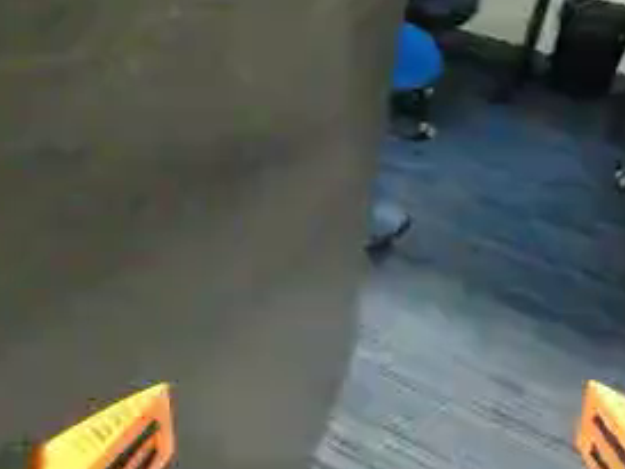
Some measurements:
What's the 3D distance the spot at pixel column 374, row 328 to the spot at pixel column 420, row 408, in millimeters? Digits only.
247
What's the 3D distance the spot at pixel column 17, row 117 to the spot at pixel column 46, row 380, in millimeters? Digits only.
116
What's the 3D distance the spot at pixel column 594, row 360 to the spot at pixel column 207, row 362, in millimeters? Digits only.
1196
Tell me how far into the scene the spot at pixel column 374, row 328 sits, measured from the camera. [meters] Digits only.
1.342
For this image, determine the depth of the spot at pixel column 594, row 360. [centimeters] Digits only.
129.2
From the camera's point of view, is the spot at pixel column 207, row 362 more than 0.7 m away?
No.
